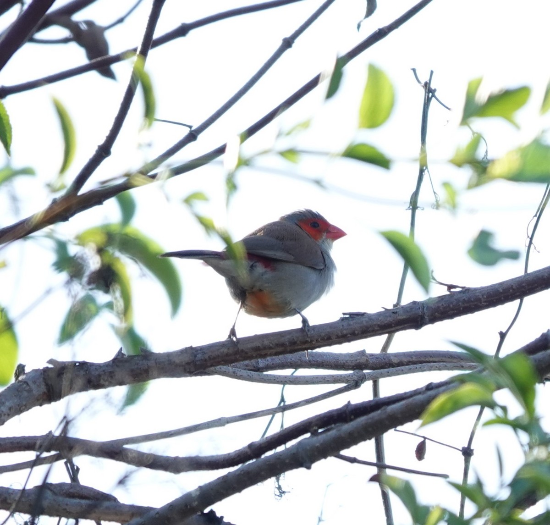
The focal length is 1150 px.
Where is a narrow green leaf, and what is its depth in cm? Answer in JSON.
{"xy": [139, 253], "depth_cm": 51.1}
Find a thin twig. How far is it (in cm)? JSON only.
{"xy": [387, 466], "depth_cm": 60.8}
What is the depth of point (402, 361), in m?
0.766
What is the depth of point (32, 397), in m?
0.656
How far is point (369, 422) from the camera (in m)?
0.576
